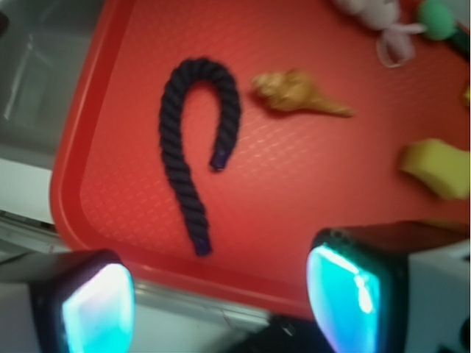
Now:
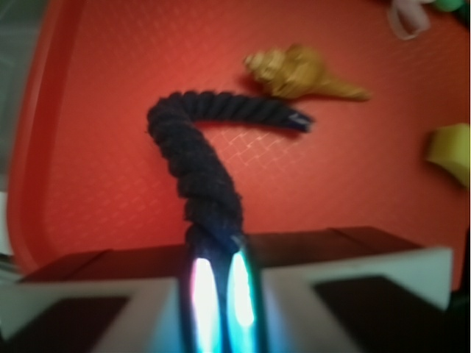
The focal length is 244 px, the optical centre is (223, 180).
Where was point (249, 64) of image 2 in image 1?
[255, 82]
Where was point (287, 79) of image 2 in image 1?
[283, 96]
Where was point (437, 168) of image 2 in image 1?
[411, 177]
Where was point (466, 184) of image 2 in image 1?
[436, 191]
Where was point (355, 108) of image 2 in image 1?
[340, 122]
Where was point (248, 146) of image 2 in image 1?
[250, 147]
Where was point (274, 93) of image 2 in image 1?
[272, 106]
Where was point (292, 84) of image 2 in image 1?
[287, 100]
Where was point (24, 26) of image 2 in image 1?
[76, 36]
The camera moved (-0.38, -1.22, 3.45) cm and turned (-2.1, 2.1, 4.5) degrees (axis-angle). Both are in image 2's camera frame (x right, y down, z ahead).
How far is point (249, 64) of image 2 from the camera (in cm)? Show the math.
Same point in image 1: (255, 82)
Lens distortion: small
Without the rotation = (255, 82) rotated by (2.1, -2.1, -4.5) degrees = (238, 70)
Disparity in x = 238 - 249 = -11 px
Pixels from centre = 238 - 223 = 15 px
Depth = (focal length · move right - pixels from centre · move ahead) / disparity = (244 · (-0.38) - 15 · 3.45) / (-11) = (-92.72 - 51.75) / (-11) = -144.47 / (-11) = 13.1 cm
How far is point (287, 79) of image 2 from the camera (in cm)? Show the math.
Same point in image 1: (283, 96)
Lens distortion: small
Without the rotation = (283, 96) rotated by (2.1, -2.1, -4.5) degrees = (267, 82)
Disparity in x = 267 - 287 = -20 px
Pixels from centre = 267 - 223 = 44 px
Depth = (focal length · move right - pixels from centre · move ahead) / disparity = (244 · (-0.38) - 44 · 3.45) / (-20) = (-92.72 - 151.8) / (-20) = -244.52 / (-20) = 12.2 cm
